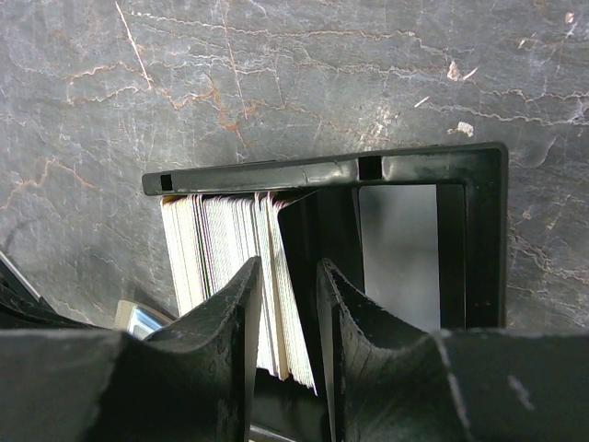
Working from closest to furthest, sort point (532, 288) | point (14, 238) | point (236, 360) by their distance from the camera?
point (236, 360) → point (532, 288) → point (14, 238)

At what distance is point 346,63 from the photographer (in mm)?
182

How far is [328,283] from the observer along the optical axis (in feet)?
0.371

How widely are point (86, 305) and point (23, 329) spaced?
107 millimetres

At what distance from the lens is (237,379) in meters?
0.084

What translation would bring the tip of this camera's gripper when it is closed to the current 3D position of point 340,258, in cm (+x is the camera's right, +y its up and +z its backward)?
(2.4, 0.1, -1.7)

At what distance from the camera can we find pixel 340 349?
81 mm

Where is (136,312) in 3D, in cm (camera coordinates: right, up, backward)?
(-13.2, -7.6, -30.3)

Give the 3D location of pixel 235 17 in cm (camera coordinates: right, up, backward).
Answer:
(-3.4, 12.0, -21.0)

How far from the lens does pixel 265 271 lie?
15.7 centimetres

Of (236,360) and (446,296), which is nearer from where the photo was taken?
(236,360)

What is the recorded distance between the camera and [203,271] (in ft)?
0.610

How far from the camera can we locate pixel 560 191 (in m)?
0.147

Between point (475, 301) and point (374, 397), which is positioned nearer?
point (374, 397)

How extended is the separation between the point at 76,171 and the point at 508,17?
1.124ft

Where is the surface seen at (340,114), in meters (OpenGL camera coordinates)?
(0.025, 0.057, -0.189)

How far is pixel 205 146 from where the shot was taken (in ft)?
0.792

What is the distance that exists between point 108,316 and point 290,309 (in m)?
0.273

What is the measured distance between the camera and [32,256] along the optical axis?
16.21 inches

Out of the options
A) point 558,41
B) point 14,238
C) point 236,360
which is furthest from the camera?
point 14,238

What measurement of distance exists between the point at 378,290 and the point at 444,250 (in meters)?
0.041

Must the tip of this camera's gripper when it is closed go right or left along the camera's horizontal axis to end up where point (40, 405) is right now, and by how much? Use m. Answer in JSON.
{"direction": "left", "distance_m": 0.019}

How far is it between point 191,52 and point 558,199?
0.717ft

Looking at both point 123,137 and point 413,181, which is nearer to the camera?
point 413,181

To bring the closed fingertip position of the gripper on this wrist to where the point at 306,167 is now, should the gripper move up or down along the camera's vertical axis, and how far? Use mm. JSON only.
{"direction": "up", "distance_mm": 36}

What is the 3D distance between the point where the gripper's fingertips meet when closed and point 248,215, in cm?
2.9

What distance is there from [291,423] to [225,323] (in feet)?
0.310
